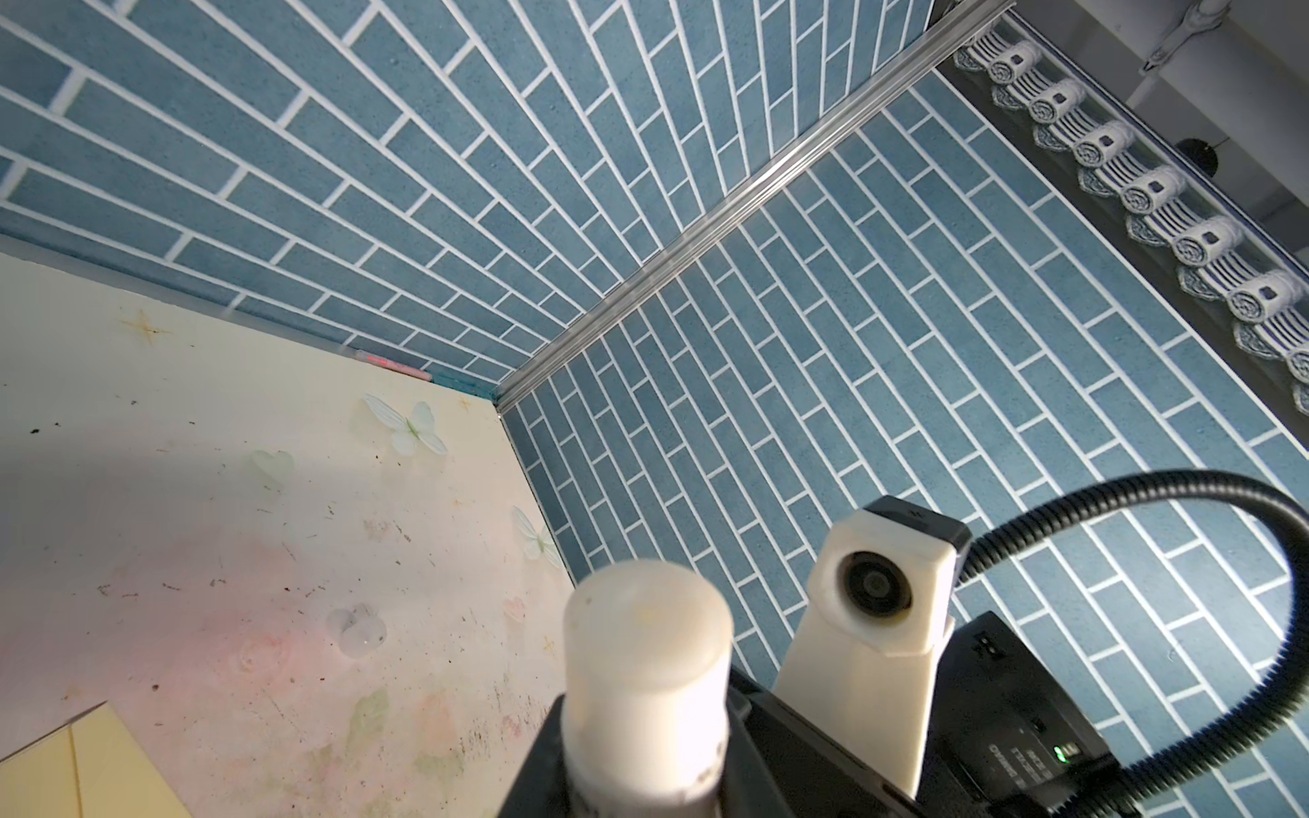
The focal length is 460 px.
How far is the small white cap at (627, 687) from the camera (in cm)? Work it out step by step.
Real span ≈ 2.2 cm
Edges: (566, 686), (725, 690)
Span in the image = sqrt((725 - 566)^2 + (690 - 686)^2) = 159 px
Depth = focal length * real span / span in the image = 460 * 2.2 / 159 = 6.4 cm
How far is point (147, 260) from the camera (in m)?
0.404
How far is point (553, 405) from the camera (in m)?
0.836
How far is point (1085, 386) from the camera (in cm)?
56.4
